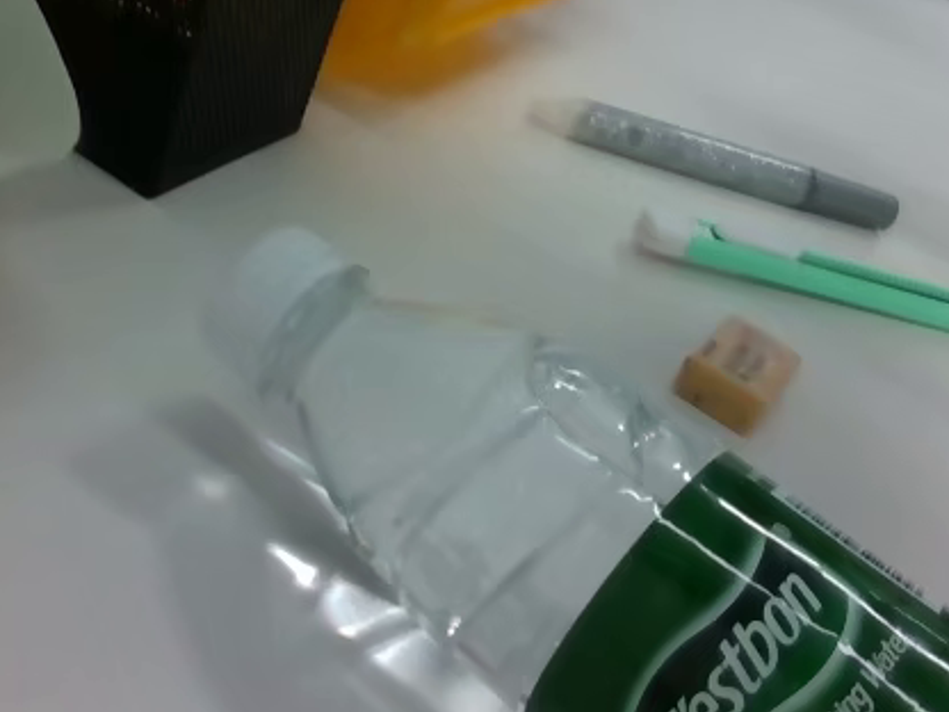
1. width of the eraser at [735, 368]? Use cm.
2.3
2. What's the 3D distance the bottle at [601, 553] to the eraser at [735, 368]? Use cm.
14.0
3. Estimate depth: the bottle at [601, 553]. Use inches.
9.1
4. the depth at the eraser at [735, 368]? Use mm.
355
